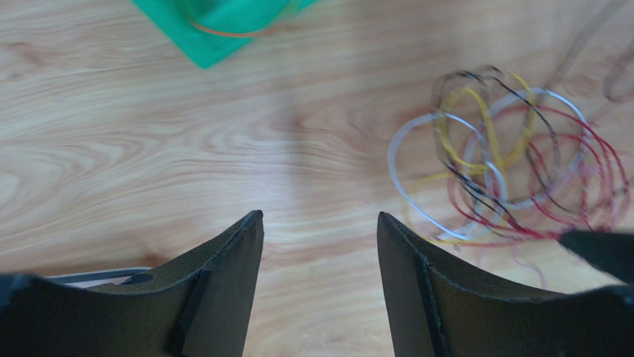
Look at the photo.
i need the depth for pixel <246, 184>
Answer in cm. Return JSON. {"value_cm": 26.0}
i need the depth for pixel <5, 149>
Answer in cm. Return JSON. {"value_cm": 24.8}
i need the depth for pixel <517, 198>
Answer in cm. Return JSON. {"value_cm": 26.8}
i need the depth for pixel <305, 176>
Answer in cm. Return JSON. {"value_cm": 25.9}
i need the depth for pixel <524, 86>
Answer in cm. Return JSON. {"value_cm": 24.4}
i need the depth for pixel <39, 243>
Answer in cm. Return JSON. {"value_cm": 26.9}
